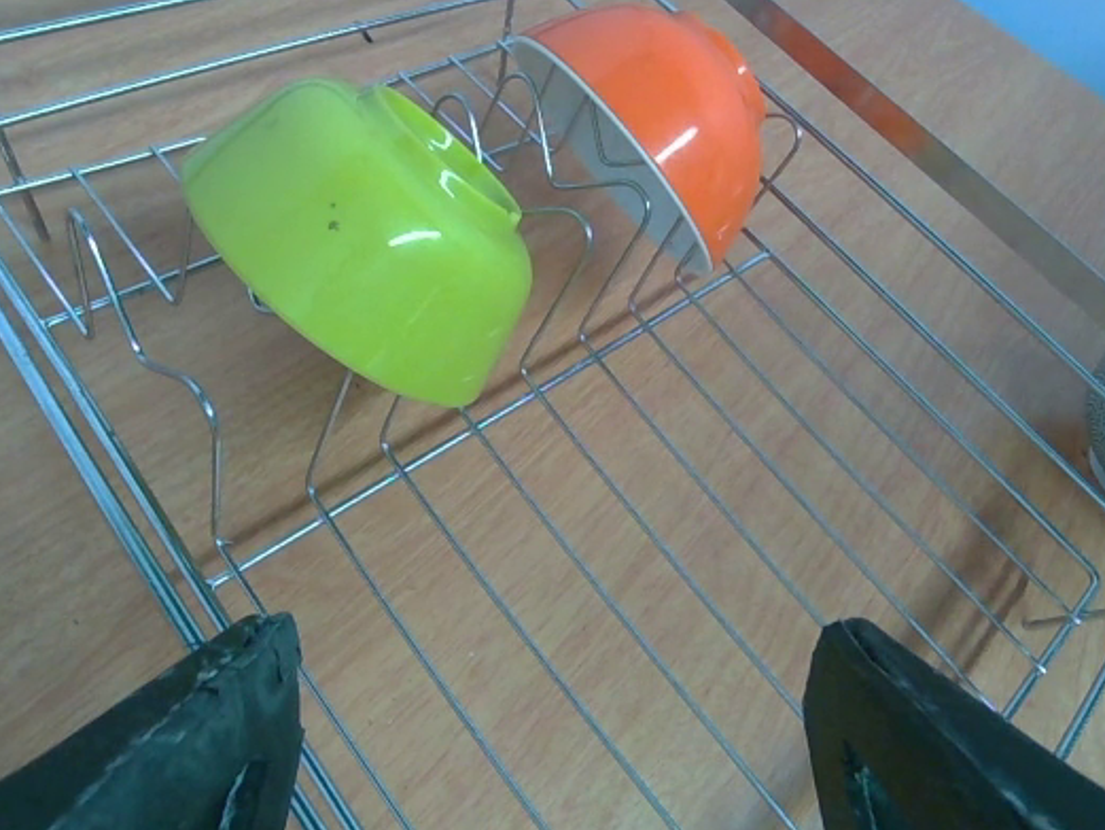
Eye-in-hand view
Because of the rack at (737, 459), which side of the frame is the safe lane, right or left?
Left
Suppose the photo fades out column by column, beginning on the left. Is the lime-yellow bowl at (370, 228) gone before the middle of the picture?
Yes
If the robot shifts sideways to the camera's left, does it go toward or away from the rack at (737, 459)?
Away from
